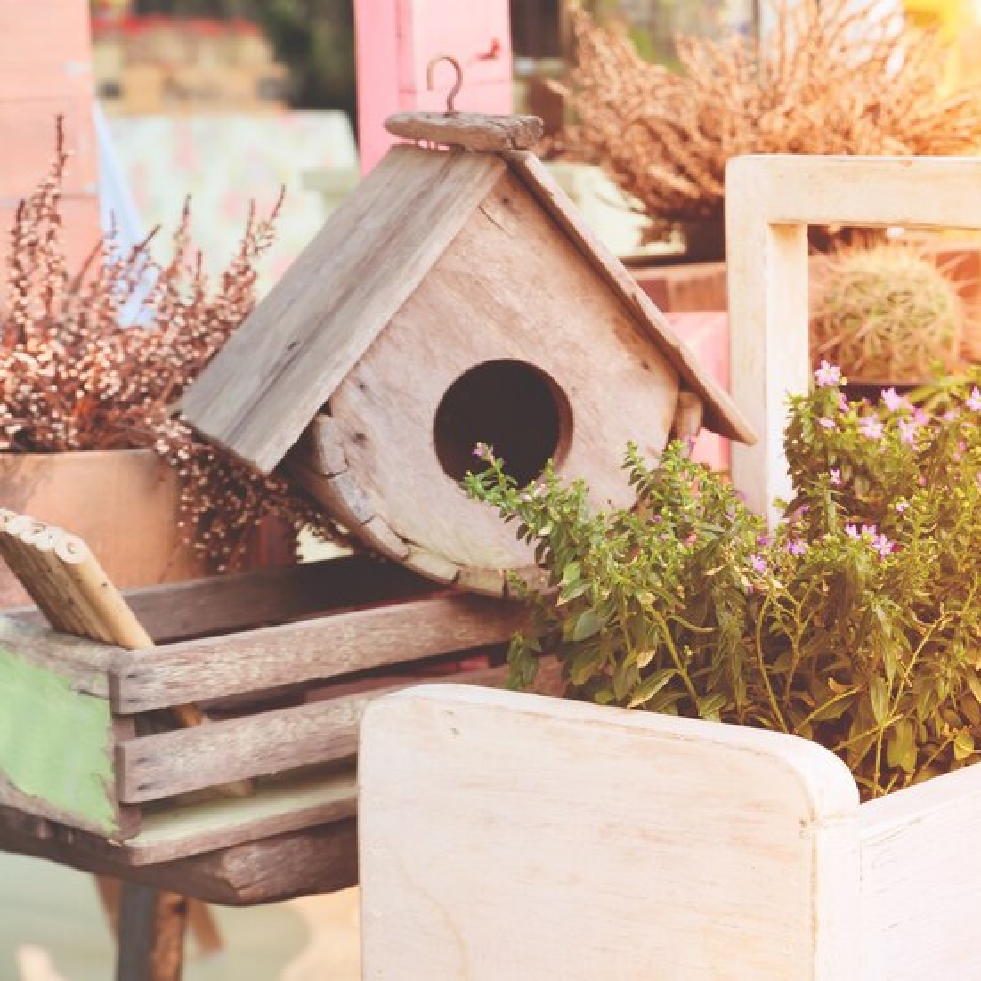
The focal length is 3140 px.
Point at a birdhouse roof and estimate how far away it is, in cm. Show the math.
Position in the image: (378, 285)
Edges: (186, 392), (597, 243)
Size in pixels = sqrt((597 - 186)^2 + (392 - 243)^2) = 437 px
True size: about 20.5 cm
Depth = focal length * true size / size in pixels = 3140 * 20.5 / 437 = 147.3 cm
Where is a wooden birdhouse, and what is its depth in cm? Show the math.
Position in the image: (453, 353)
Edges: (186, 412), (656, 310)
Size in pixels = sqrt((656 - 186)^2 + (412 - 310)^2) = 481 px
True size: about 22.5 cm
Depth = focal length * true size / size in pixels = 3140 * 22.5 / 481 = 146.9 cm
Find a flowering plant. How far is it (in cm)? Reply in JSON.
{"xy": [889, 577], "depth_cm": 132.7}
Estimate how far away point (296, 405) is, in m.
1.390
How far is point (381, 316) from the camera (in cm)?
141.4
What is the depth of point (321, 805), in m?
1.411
